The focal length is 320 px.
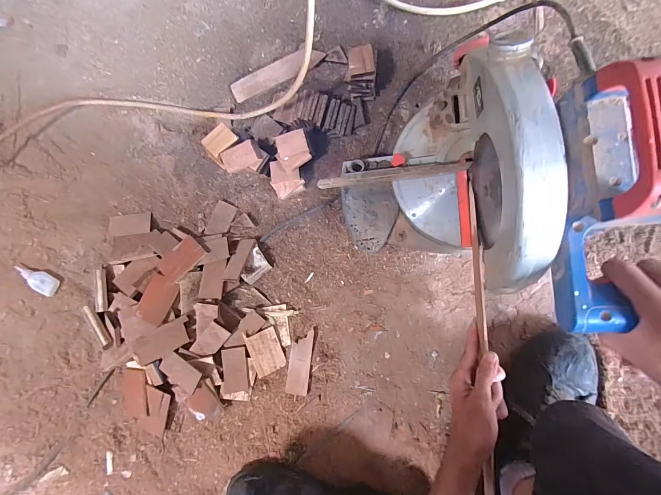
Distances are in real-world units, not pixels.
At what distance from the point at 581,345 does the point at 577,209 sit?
250mm

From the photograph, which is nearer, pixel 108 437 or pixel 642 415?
pixel 642 415

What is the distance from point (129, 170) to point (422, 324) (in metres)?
0.564

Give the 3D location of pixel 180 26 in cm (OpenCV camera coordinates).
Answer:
(-25.8, -38.1, 55.4)

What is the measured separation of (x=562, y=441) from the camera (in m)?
0.300

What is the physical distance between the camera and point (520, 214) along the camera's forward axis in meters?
0.282

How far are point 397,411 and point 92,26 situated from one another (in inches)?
33.02

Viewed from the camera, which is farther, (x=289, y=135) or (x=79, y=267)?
(x=79, y=267)

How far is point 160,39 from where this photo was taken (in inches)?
21.93

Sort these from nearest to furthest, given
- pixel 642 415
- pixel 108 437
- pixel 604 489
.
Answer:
pixel 604 489, pixel 642 415, pixel 108 437

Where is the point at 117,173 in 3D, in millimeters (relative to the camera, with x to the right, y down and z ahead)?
(-373, -129, 563)

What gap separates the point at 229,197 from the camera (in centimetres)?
55.8

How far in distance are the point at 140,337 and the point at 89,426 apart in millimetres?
230

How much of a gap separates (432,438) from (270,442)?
25.7 centimetres

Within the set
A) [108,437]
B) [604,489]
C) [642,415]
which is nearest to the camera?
[604,489]

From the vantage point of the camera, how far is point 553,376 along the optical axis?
1.399 feet

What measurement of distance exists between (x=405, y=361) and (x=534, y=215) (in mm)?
321

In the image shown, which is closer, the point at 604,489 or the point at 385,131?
the point at 604,489

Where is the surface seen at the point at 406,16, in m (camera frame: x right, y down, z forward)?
(0.125, -0.380, 0.529)

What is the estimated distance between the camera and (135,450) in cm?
54.9

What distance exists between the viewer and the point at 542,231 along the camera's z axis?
0.283 meters

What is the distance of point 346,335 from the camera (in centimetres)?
52.8

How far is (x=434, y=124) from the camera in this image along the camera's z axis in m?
0.471
